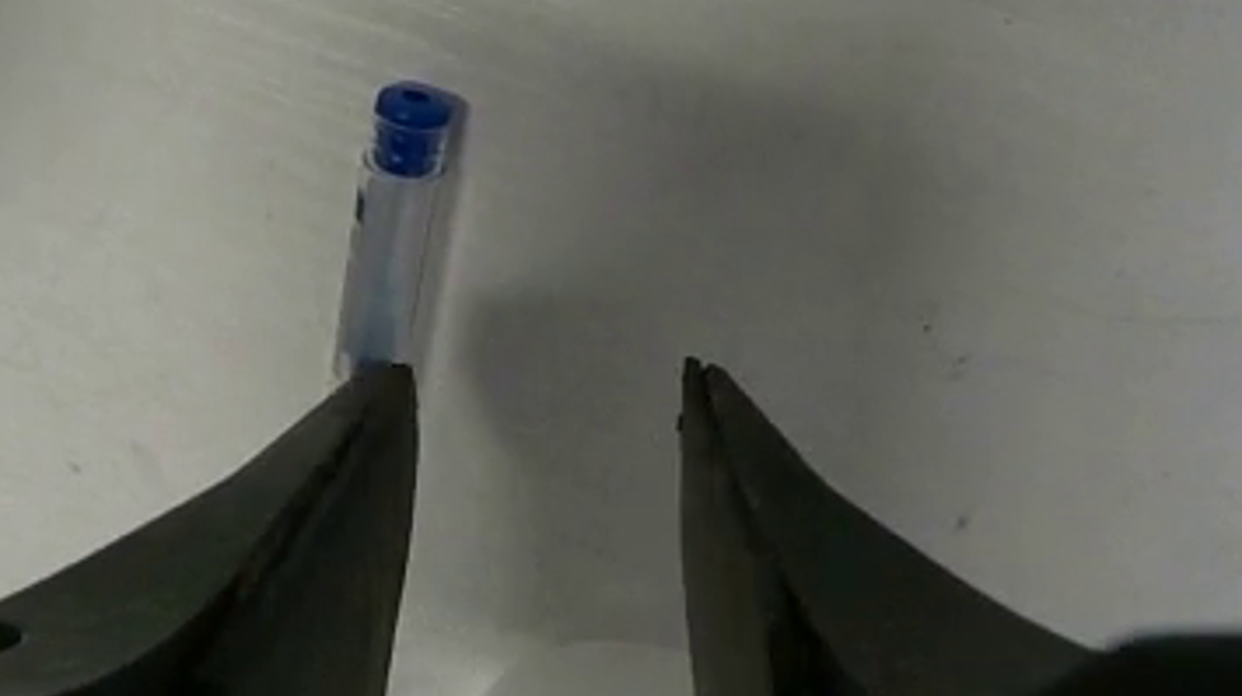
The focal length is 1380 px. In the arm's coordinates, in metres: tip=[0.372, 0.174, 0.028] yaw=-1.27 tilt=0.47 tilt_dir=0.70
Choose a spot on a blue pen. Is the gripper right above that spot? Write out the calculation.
Blue pen: pixel (411, 141)
Spot straight below the gripper: (579, 322)
Offset right in the image: about -0.019 m
Offset up in the image: about 0.025 m
Image right, in the arm's axes = (cos(yaw), sin(yaw)) = (cos(-1.27), sin(-1.27)) = (0.296, -0.955)
Image up, in the arm's axes = (-sin(yaw), cos(yaw)) = (0.955, 0.296)
Move = offset right * image right + offset up * image up = -0.019 * (0.296, -0.955) + 0.025 * (0.955, 0.296) = (0.018, 0.026) m
Goal = tip + move = (0.372, 0.174) + (0.018, 0.026) = (0.390, 0.200) m
Length of the move = sqrt(0.018^2 + 0.026^2) = 0.032 m
Lined up (within 0.02 m)? 0.032 >= 0.02, so no
